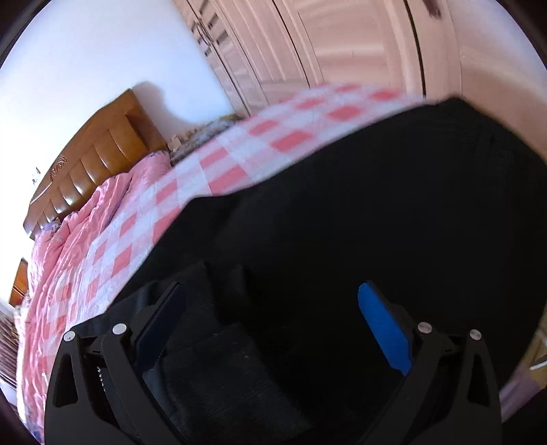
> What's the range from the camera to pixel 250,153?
32.8 centimetres
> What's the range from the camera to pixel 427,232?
13.2 centimetres
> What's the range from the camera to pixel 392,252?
13.9 centimetres
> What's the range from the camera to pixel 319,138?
28.3 centimetres
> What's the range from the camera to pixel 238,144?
37.3 centimetres
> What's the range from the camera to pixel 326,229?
17.1 centimetres
